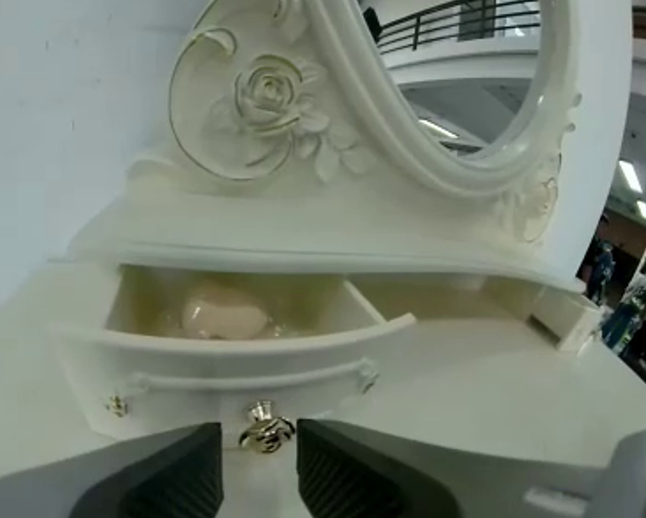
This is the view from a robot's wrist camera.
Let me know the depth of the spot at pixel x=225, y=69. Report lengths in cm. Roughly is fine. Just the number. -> 20
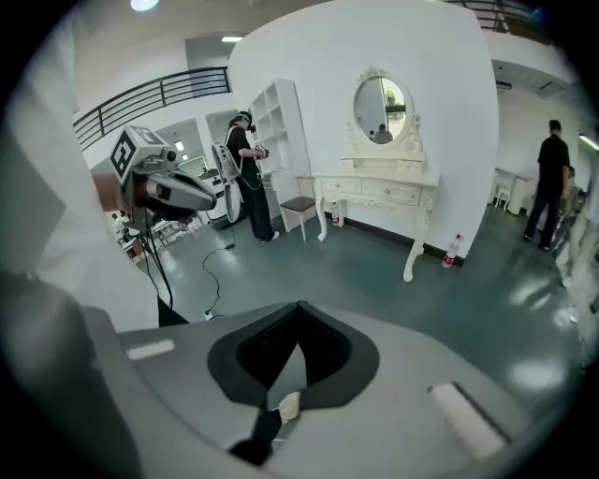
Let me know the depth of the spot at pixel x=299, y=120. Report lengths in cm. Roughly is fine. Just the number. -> 163
